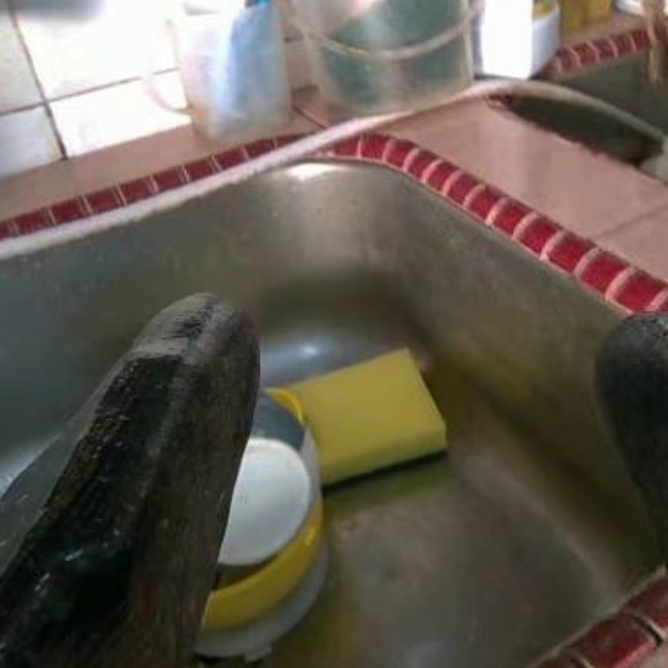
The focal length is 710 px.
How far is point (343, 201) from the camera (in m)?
0.439
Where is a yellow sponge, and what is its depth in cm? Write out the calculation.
Position in the image: (370, 412)
Opposite edges: (353, 366), (385, 467)
Span in the image = √((385 - 353)² + (467 - 366)²) = 106 px
Actual span ≈ 6.5 cm
Depth = focal length × actual span / span in the image = 710 × 6.5 / 106 = 43.5 cm
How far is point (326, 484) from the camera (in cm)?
40.8
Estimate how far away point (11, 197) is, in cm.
41.0
